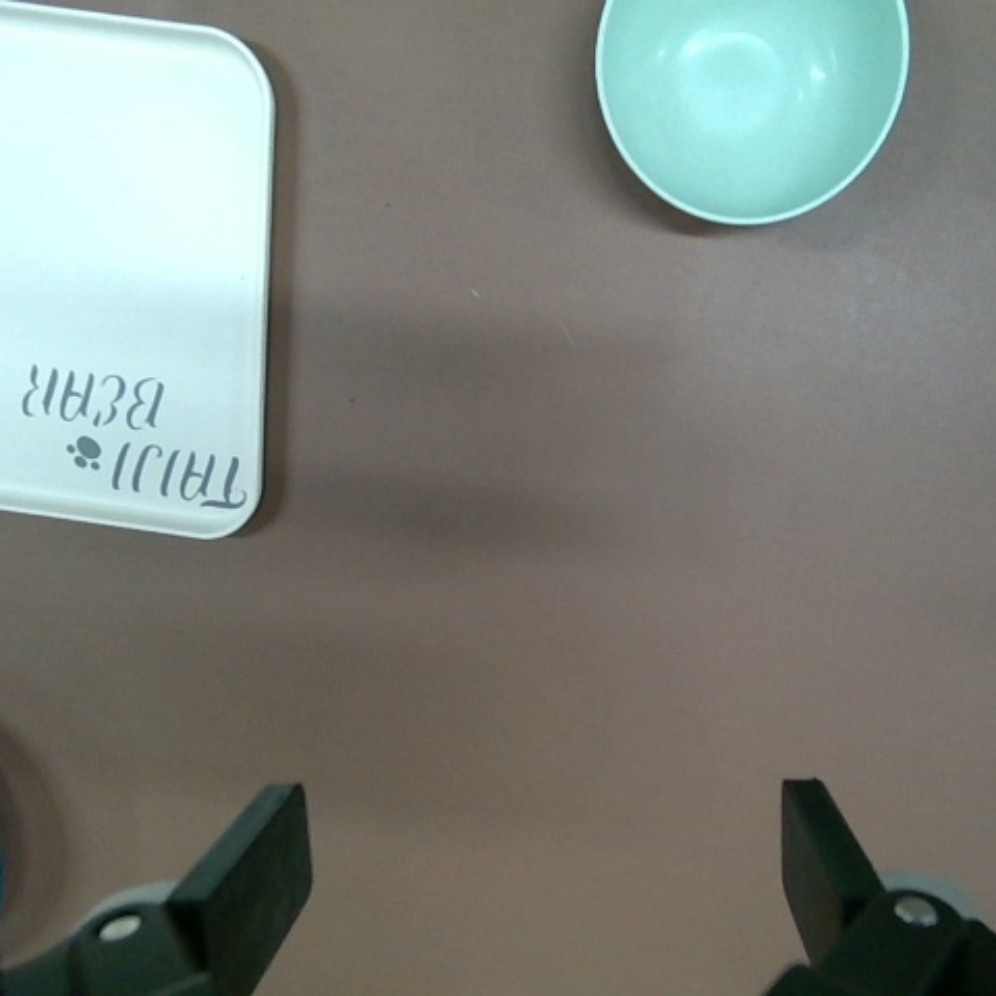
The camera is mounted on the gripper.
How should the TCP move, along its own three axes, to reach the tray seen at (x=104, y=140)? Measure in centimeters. left 24.8, up 21.9 and forward 28.5
